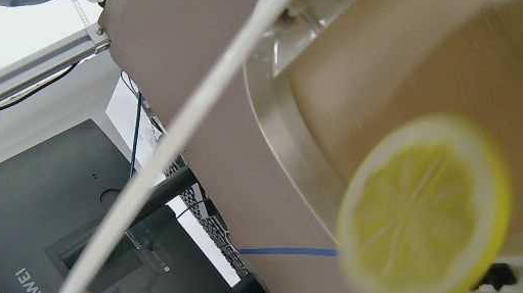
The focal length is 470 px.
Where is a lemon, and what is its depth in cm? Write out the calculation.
Location: (425, 214)
Edges: (349, 185), (505, 237)
Apparent size = √((505 - 349)² + (237 - 185)²) = 164 px
Actual size ≈ 6.5 cm
Depth = focal length × actual size / apparent size = 470 × 6.5 / 164 = 18.6 cm
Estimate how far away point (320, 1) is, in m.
0.141
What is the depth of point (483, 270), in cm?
15.6
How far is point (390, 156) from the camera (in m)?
0.192
